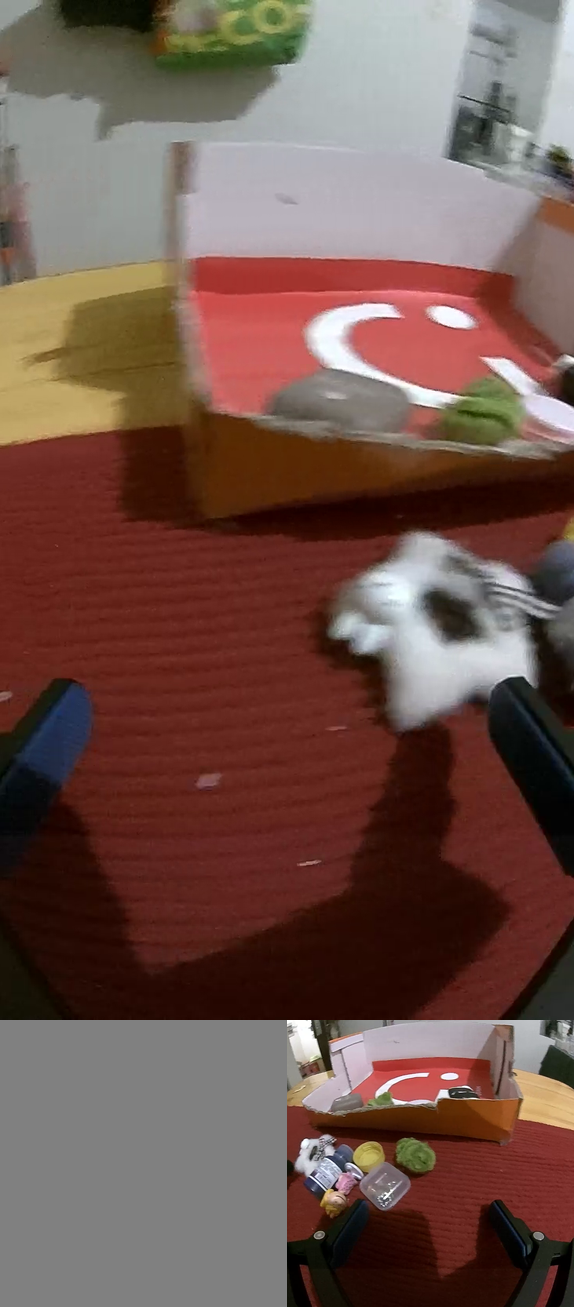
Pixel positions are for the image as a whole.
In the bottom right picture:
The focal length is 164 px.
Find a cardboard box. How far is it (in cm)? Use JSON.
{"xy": [456, 1119], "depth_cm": 14.0}
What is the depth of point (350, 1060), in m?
0.253
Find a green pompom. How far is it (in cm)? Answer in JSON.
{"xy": [416, 1157], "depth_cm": 13.3}
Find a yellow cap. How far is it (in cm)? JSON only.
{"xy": [370, 1155], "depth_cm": 15.3}
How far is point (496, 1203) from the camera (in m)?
0.101
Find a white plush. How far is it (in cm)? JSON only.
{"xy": [314, 1153], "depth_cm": 14.7}
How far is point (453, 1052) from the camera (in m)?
0.265
